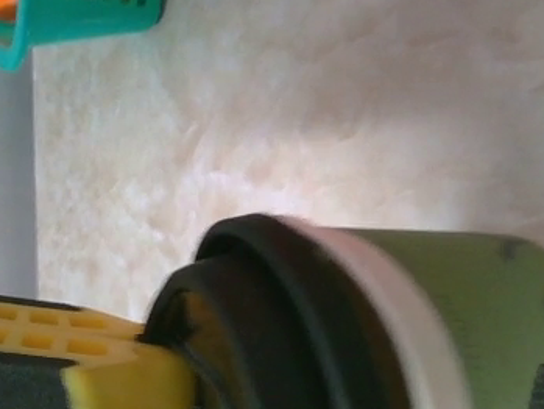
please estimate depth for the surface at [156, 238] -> 17.2 inches
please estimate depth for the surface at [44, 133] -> 24.9 inches
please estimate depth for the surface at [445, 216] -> 9.6 inches
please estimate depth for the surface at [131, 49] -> 18.1 inches
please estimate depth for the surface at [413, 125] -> 9.9 inches
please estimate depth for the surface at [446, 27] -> 9.3 inches
